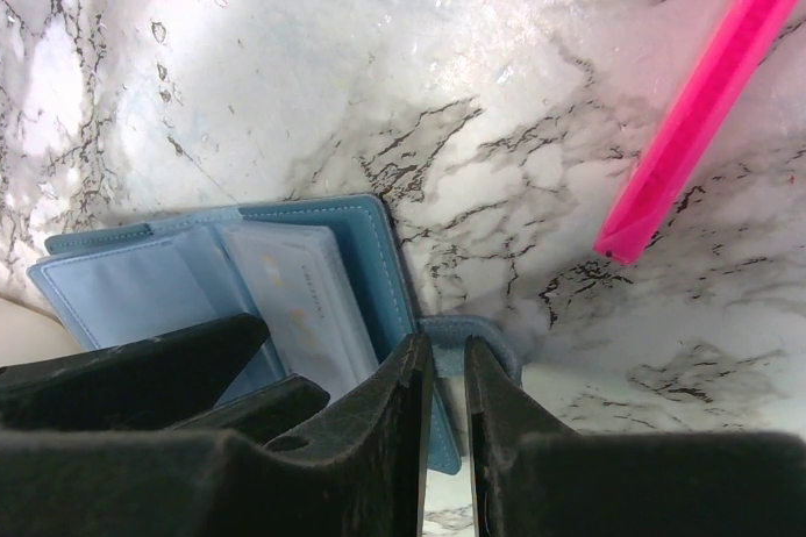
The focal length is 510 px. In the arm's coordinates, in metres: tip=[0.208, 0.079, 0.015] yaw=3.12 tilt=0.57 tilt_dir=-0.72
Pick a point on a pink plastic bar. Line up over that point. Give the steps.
Pink plastic bar: at (730, 74)
Spot straight below the gripper: (451, 340)
Offset right in the picture ≈ 0.058 m
Offset up in the picture ≈ 0.080 m
Picture right, in the arm's axes = (cos(yaw), sin(yaw)) = (cos(3.12), sin(3.12)) = (-1.000, 0.022)
Picture up, in the arm's axes = (-sin(yaw), cos(yaw)) = (-0.022, -1.000)
Move = offset right × picture right + offset up × picture up = 0.058 × (-1.000, 0.022) + 0.080 × (-0.022, -1.000) = (-0.060, -0.079) m
New position = tip + move = (0.208, 0.079) + (-0.060, -0.079) = (0.148, 0.000) m
Distance to move = √((-0.060)² + (-0.079)²) = 0.099 m
Lined up to begin with (within 0.02 m)? 0.099 ≥ 0.02, so no
